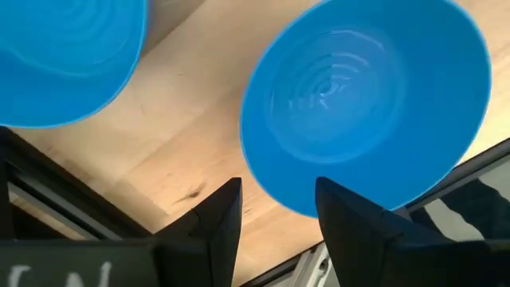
### depth of the bright blue round plastic bowl at column 367, row 99
Options: 11.5 cm | 16.4 cm | 8.1 cm | 5.7 cm
16.4 cm

### If I want the jaws centered on the bright blue round plastic bowl at column 367, row 99 vertically in the wrist view, how far up or down do I go?
Options: up by 2.8 cm | down by 2.8 cm
up by 2.8 cm

